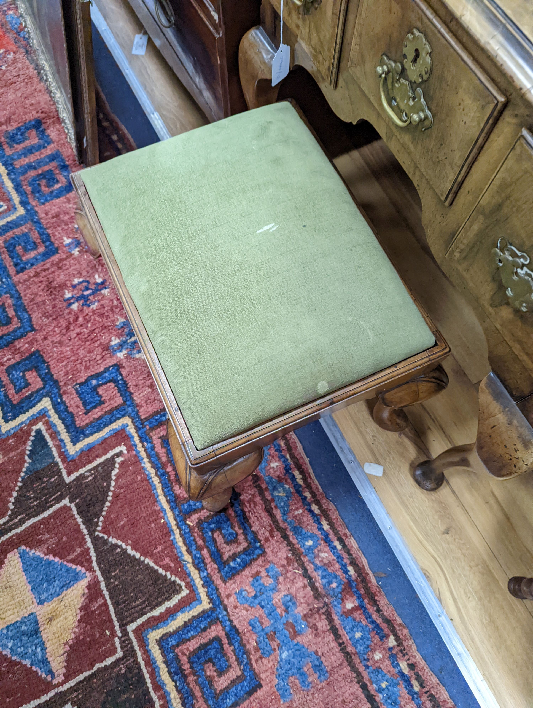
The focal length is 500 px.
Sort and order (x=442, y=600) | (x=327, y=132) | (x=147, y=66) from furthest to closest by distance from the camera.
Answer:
(x=147, y=66), (x=327, y=132), (x=442, y=600)

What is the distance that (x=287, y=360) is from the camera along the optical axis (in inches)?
23.7

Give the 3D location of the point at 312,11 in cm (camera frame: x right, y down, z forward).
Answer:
(6, -43, 63)

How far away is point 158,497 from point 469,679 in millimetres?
623

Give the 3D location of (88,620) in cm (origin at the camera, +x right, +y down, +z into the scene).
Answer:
(-31, 46, 87)

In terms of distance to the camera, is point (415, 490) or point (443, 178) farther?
point (415, 490)

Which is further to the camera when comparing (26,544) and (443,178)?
(26,544)

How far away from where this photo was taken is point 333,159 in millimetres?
1189

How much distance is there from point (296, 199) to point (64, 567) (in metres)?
0.75

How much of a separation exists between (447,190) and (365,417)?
570 millimetres

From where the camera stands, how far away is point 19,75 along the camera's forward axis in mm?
1309

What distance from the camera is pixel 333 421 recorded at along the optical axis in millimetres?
1023

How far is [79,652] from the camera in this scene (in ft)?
2.79

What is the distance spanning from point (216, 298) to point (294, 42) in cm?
41

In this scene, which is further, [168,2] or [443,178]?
[168,2]

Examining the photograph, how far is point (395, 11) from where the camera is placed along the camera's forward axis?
1.63ft

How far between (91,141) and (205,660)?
3.55ft

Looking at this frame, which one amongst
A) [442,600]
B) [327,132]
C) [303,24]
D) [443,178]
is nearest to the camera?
[443,178]

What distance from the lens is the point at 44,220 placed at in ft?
3.79

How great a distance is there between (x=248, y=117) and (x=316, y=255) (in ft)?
0.83

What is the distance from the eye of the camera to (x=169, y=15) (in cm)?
114

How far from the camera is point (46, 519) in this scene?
93 cm

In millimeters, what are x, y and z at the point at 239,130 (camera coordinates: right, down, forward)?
(-39, -321, 724)
